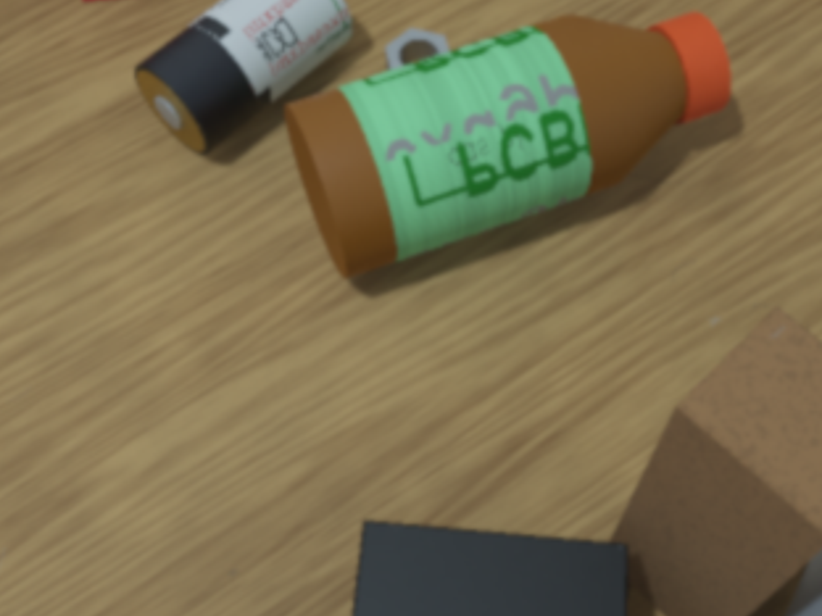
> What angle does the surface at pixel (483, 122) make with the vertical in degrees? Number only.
65
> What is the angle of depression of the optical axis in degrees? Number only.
63
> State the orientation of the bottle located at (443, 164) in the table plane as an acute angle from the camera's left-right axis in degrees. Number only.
21
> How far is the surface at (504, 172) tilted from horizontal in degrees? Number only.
58
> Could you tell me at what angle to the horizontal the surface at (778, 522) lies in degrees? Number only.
90
